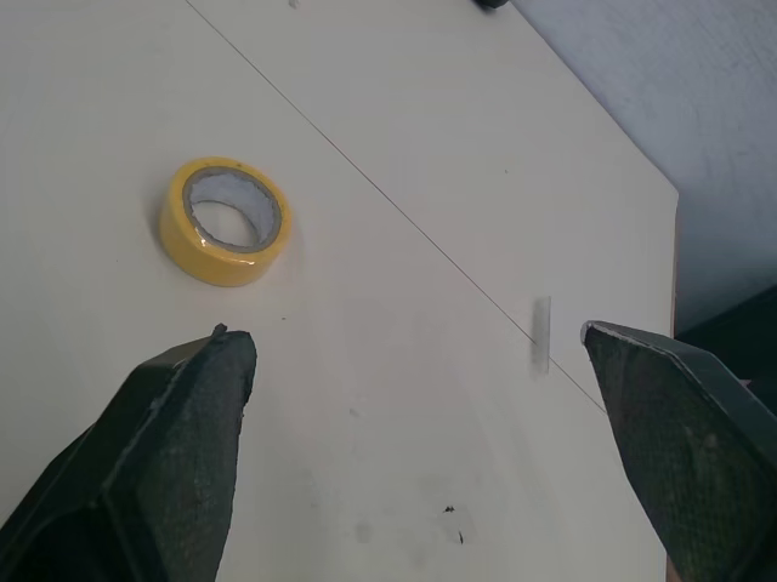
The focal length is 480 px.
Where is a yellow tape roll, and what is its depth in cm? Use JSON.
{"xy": [225, 181], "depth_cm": 17.4}
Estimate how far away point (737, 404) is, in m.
0.063
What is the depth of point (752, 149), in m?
0.569
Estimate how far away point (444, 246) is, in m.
0.255
